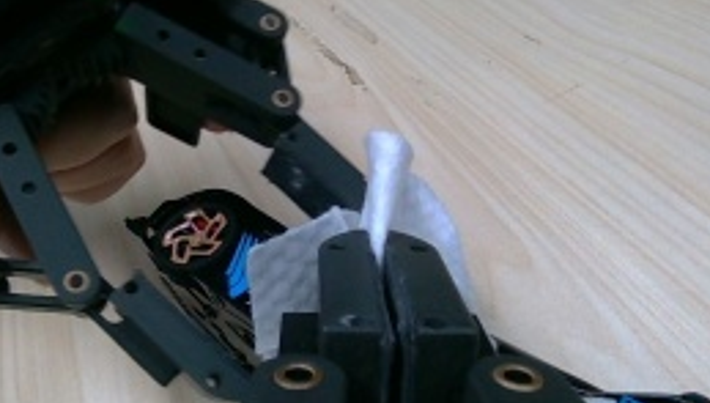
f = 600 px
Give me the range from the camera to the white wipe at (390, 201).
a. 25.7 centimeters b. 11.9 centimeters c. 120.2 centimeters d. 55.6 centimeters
b.

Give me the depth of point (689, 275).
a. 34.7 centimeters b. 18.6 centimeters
b.

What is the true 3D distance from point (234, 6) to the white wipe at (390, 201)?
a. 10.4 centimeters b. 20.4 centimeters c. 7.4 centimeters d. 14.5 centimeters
c.

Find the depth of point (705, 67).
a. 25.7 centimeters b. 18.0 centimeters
a.

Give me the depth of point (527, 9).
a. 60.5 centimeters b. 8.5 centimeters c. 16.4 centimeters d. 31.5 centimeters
d.

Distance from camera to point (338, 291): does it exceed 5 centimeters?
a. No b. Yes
b.

